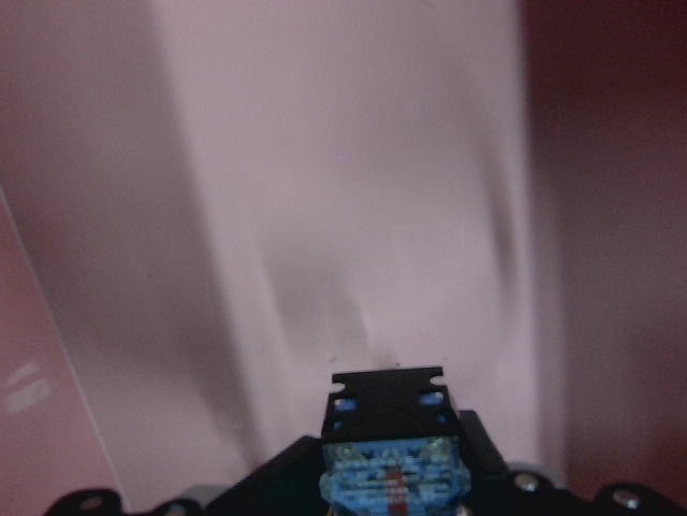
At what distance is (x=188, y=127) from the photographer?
0.162 m

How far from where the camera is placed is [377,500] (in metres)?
0.113

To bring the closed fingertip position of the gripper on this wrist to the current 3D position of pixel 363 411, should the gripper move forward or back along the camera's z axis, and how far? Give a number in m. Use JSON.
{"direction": "back", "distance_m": 0.026}

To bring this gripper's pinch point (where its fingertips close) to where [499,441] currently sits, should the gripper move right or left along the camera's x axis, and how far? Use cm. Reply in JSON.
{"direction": "right", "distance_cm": 5.1}

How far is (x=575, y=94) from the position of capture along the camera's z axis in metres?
0.164

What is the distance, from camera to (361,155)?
16.8 cm

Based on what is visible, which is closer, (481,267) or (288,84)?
(288,84)

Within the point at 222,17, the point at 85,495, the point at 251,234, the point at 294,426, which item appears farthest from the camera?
the point at 294,426

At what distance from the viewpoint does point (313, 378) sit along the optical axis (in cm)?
19.2

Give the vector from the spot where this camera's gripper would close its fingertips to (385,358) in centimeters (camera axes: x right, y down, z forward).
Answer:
(0.4, -1.9, 3.1)

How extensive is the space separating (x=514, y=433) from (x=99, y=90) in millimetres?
198

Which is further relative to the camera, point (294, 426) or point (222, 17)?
point (294, 426)

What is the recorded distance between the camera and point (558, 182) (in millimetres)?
173

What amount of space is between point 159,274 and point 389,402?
93mm

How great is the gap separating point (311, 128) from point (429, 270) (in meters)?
0.065

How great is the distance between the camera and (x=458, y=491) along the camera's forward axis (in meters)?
0.109

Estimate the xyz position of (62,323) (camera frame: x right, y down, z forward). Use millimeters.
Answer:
(-103, 24, 181)

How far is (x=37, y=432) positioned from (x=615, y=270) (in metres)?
0.228

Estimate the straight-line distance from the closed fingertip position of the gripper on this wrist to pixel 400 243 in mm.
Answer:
66

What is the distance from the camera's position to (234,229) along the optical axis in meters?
0.173

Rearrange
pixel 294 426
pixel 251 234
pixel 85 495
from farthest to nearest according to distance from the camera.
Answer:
pixel 294 426, pixel 251 234, pixel 85 495

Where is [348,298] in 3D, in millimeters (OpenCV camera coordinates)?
(1, 15, 183)

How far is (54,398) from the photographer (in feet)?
0.616

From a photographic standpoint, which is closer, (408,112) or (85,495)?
(85,495)

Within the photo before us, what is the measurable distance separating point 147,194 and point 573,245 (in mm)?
150

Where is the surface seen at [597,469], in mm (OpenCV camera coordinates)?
(107, 89, 211)

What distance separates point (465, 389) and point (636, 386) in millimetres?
69
